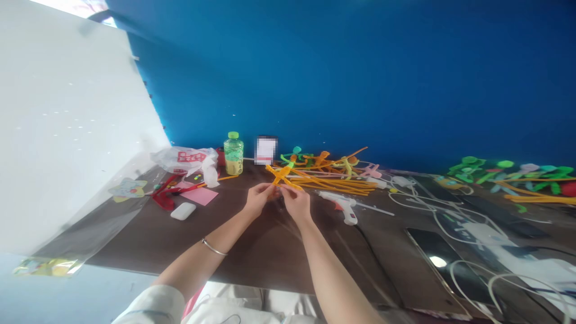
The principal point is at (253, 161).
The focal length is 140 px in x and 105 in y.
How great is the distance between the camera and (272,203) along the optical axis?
0.426 metres

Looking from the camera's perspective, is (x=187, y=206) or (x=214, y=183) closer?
(x=187, y=206)

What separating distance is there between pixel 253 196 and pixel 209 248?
0.522 ft

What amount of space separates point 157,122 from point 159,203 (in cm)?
36.8

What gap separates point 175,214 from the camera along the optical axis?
1.187ft

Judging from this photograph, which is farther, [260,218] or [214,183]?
[214,183]

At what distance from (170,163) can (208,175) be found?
164 mm

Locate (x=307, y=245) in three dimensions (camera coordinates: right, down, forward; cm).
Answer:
(11.0, 22.5, 29.0)

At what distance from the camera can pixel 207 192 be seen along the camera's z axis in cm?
44.9

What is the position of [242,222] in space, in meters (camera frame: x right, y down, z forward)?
(-0.024, 0.175, 0.310)

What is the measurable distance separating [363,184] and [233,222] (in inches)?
19.39

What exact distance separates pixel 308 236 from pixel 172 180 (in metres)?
0.451

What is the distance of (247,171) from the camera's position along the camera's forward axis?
586 millimetres

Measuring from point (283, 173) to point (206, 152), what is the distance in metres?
0.321

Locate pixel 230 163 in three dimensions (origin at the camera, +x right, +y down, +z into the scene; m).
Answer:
(-0.079, 0.010, 0.489)

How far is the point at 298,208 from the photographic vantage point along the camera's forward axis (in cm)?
32.7

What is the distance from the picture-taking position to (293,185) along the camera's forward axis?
352 millimetres

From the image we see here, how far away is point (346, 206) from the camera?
412 mm

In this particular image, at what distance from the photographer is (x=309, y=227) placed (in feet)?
0.993

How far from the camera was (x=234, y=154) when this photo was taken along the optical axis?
45.1cm
